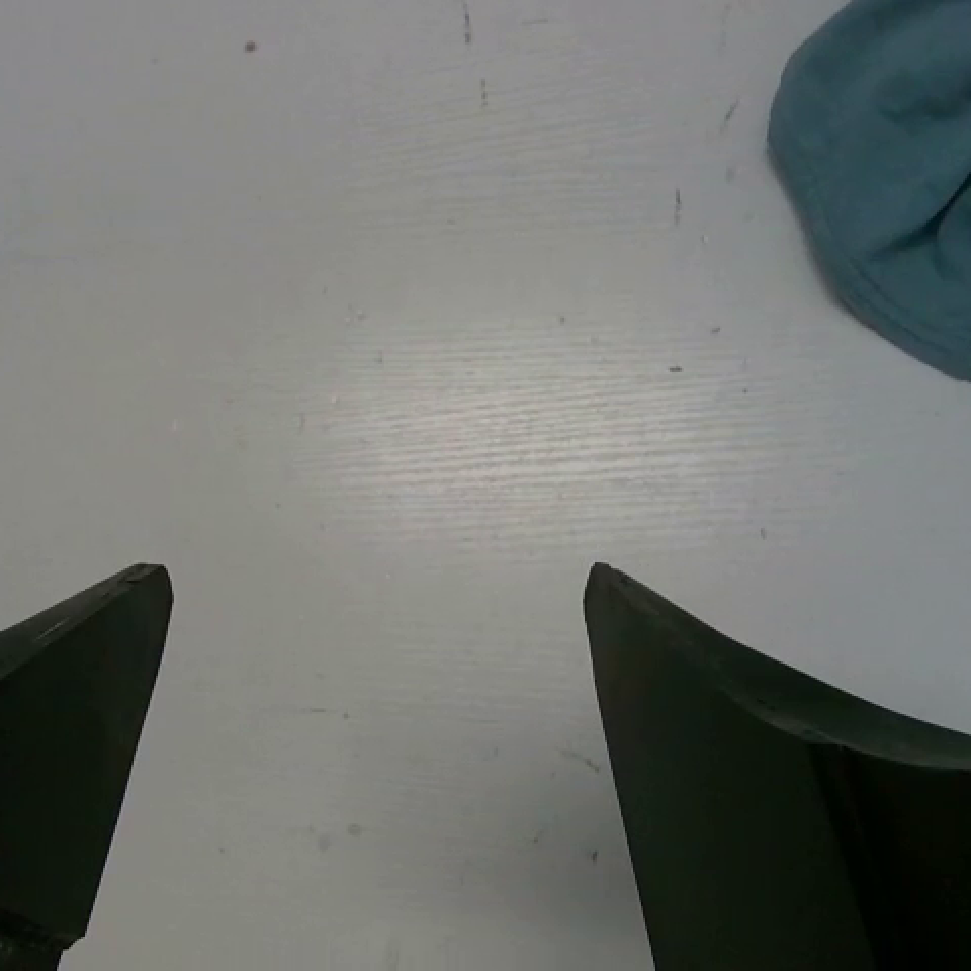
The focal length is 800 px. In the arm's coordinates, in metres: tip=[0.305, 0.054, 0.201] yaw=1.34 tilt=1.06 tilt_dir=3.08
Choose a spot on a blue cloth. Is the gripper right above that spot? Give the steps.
Blue cloth: pixel (915, 110)
Spot straight below the gripper: (528, 601)
Error right in the picture ≈ 0.148 m
Error up in the picture ≈ 0.174 m
Picture right, in the arm's axes = (cos(yaw), sin(yaw)) = (cos(1.34), sin(1.34)) = (0.229, 0.973)
Picture up, in the arm's axes = (-sin(yaw), cos(yaw)) = (-0.973, 0.229)
Move = error right · picture right + error up · picture up = 0.148 · (0.229, 0.973) + 0.174 · (-0.973, 0.229) = (-0.135, 0.184) m
Goal = tip + move = (0.305, 0.054) + (-0.135, 0.184) = (0.170, 0.238) m
Length of the move = √((-0.135)² + 0.184²) = 0.228 m
Lined up (within 0.02 m)? 0.228 ≥ 0.02, so no
